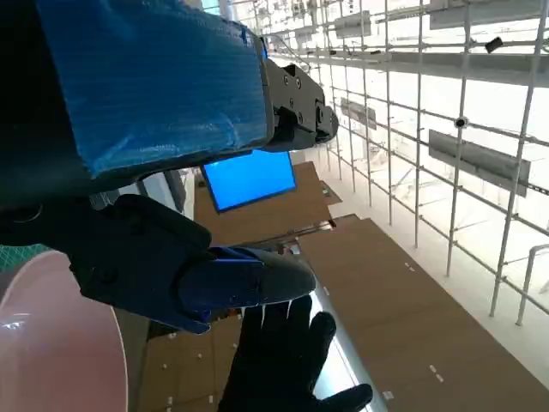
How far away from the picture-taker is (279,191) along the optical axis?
1.344 m

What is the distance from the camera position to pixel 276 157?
1.292 metres

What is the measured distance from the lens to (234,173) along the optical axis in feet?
4.155
